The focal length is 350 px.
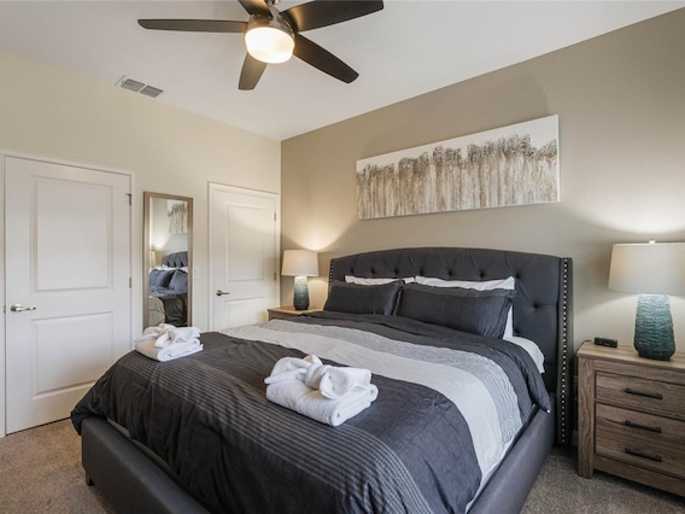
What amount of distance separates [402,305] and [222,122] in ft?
9.51

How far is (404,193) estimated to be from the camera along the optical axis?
3291mm

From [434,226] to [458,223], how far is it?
225 millimetres

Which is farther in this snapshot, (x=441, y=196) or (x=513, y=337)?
(x=441, y=196)

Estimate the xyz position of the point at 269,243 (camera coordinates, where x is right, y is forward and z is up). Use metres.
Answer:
(-0.92, 4.45, 0.17)

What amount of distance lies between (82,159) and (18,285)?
1.11 m

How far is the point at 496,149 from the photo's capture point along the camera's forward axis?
2742 mm

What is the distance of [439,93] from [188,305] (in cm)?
320

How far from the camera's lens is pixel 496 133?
2740mm

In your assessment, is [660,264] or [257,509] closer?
[257,509]

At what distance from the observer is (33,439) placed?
2604mm

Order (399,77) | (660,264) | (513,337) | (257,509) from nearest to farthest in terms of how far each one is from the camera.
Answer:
(257,509) → (660,264) → (513,337) → (399,77)

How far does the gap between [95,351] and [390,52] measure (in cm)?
346

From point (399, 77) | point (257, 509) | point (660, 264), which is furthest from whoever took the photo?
point (399, 77)

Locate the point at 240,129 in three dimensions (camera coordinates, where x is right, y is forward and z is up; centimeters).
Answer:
(-119, 413, 149)

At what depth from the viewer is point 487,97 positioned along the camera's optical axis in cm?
283

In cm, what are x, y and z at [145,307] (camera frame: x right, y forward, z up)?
(-188, 339, -48)

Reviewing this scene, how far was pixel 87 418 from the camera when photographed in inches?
78.7

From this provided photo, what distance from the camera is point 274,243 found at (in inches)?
177

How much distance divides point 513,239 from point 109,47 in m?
3.34

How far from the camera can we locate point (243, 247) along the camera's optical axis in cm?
418

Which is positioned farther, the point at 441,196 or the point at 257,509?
the point at 441,196

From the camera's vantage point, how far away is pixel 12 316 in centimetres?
272
